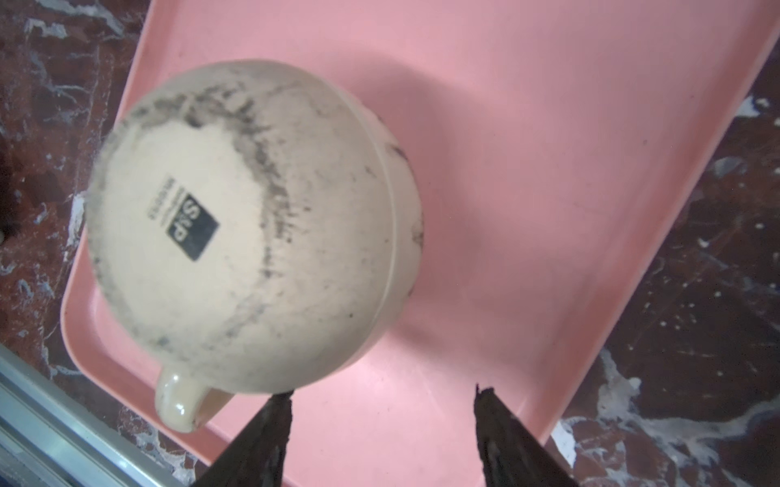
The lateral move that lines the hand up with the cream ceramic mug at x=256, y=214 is 1.0 inches left.
